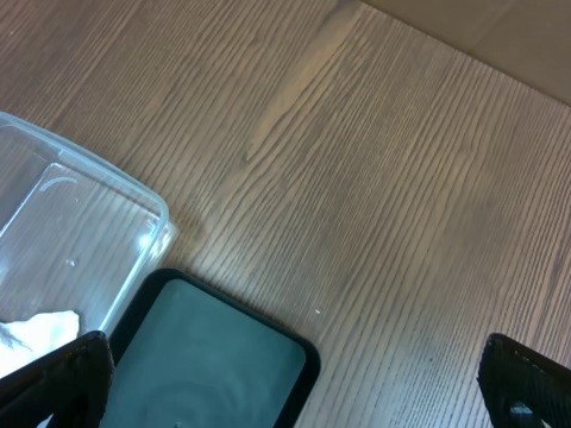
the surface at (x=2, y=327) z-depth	39.1 centimetres
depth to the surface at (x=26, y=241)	40.9 centimetres
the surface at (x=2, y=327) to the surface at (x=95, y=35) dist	34.0 centimetres
